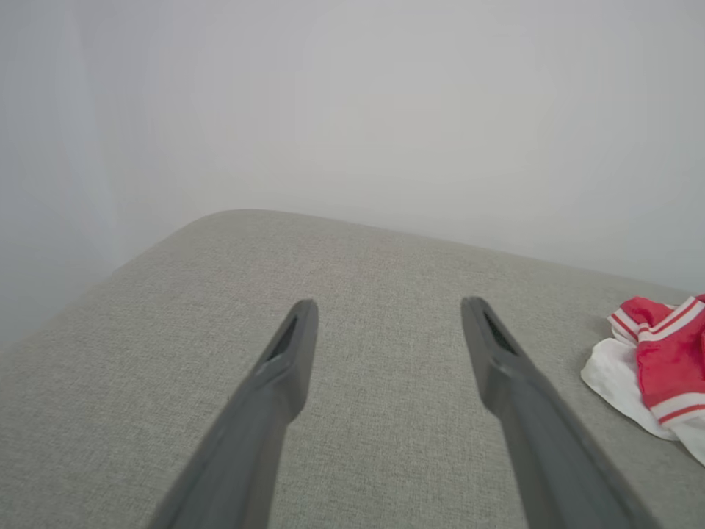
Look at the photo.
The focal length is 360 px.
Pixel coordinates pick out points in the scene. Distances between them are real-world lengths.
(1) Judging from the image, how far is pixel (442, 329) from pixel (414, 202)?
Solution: approximately 38.1 centimeters
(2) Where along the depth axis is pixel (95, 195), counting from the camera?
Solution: approximately 78.6 centimeters
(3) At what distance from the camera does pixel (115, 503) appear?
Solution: approximately 19.9 centimeters
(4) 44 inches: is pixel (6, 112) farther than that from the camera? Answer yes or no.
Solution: no
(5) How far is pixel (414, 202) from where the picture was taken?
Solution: approximately 65.6 centimeters
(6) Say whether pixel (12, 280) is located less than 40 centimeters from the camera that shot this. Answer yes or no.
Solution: no
